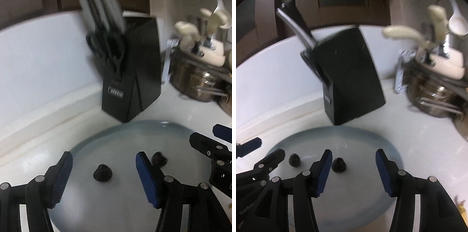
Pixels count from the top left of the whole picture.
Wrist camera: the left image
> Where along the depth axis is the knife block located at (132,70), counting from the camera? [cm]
Approx. 22.3 centimeters.
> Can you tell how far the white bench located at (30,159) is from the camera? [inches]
Approx. 8.6 inches.
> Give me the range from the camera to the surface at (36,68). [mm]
Approx. 206 millimeters.
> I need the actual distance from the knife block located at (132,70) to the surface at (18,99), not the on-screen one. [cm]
Approx. 23.3 centimeters.
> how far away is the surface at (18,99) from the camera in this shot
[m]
Approx. 0.209 meters.
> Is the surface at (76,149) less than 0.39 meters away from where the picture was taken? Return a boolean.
True
